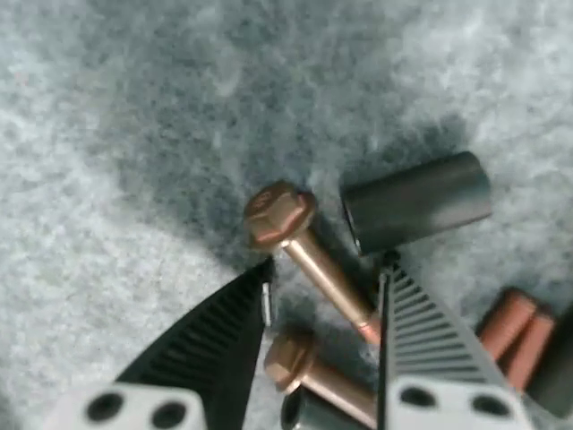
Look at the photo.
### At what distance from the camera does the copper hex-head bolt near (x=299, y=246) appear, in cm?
10.6cm

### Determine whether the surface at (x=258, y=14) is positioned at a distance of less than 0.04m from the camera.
no

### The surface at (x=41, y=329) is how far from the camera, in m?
0.117m

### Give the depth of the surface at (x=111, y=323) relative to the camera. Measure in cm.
11.8cm

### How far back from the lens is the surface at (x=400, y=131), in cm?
10.2cm

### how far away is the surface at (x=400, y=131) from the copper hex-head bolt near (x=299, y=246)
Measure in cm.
3.9cm

